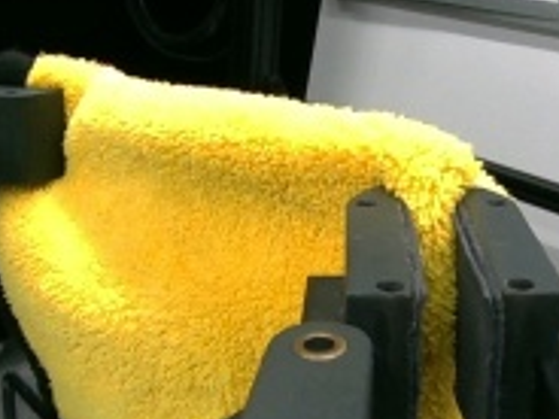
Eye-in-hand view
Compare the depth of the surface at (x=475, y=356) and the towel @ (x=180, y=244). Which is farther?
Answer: The towel @ (x=180, y=244) sits farther back.
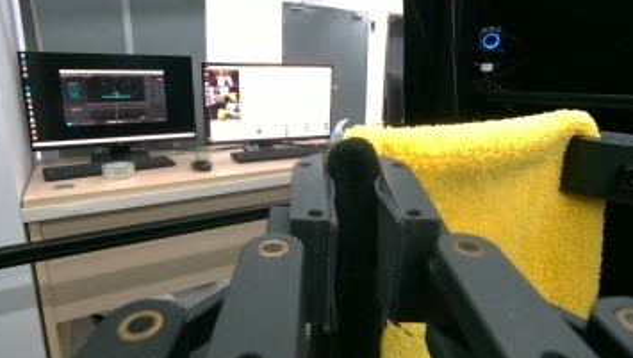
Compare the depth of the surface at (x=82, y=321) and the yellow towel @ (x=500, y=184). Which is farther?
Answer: The surface at (x=82, y=321) sits farther back.
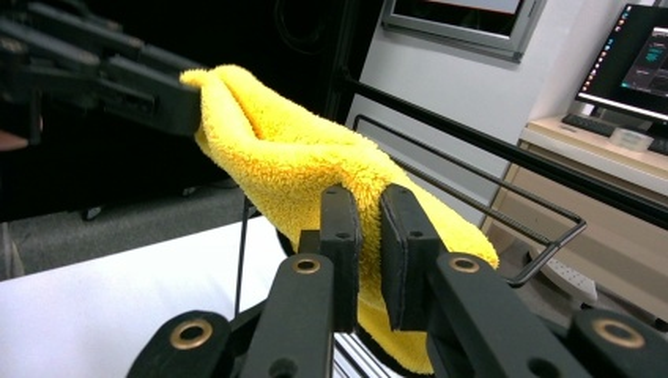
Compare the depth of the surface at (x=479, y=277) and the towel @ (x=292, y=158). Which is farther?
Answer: The towel @ (x=292, y=158) sits farther back.
